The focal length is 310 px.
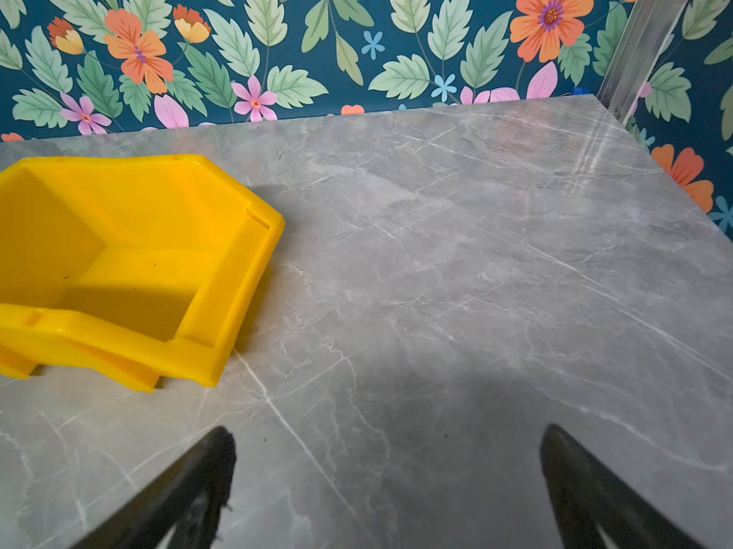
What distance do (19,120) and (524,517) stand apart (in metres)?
0.712

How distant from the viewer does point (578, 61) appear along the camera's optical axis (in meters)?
0.362

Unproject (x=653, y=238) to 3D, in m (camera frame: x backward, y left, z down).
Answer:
(-0.225, -0.217, -0.026)

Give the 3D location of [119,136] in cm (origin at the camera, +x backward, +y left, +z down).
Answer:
(-43.4, 34.0, -17.9)

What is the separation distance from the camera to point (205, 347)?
167 millimetres

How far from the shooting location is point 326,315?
0.214 meters

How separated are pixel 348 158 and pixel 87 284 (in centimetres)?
25.2

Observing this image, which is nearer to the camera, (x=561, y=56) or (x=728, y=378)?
(x=728, y=378)

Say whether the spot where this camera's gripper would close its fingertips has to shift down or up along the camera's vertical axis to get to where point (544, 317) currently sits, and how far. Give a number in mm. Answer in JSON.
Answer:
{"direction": "up", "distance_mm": 22}

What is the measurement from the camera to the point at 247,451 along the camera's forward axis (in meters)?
0.168

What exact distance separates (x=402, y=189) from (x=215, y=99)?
0.996 feet

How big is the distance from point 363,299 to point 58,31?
19.14 inches

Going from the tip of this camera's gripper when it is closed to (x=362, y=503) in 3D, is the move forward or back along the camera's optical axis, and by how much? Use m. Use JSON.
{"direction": "forward", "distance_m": 0.053}

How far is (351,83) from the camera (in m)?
0.391

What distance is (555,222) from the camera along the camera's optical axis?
0.804 ft

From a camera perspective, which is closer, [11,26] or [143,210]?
[143,210]

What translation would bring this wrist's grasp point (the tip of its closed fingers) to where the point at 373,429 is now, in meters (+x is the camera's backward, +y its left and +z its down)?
(-0.071, -0.002, 0.029)

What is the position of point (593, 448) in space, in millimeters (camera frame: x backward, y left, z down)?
(-150, -111, 80)

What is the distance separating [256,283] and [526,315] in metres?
0.176

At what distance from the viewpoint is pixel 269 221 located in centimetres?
22.5

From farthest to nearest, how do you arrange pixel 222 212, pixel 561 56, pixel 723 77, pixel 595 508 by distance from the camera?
pixel 561 56 > pixel 723 77 > pixel 222 212 > pixel 595 508

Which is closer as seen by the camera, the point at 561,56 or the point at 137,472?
the point at 137,472

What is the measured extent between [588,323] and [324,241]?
0.193 meters

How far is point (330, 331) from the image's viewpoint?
20.5 cm

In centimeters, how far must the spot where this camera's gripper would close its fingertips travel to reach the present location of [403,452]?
7.5

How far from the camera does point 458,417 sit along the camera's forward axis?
16.5cm

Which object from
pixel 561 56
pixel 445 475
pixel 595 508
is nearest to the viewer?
pixel 595 508
